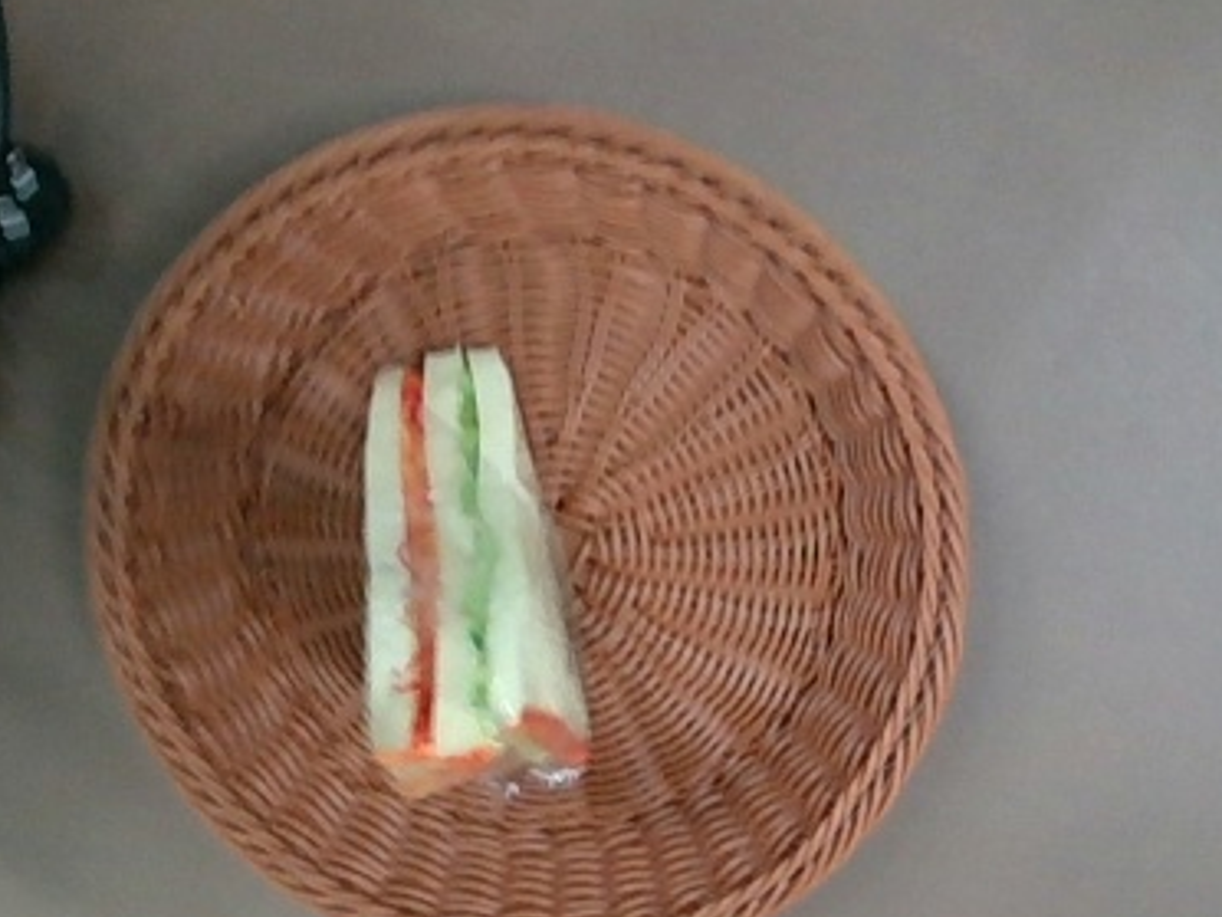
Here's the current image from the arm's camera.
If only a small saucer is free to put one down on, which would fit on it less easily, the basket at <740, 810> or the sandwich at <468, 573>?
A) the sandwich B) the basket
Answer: B
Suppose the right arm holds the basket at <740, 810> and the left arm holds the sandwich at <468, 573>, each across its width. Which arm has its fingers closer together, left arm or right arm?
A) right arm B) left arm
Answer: B
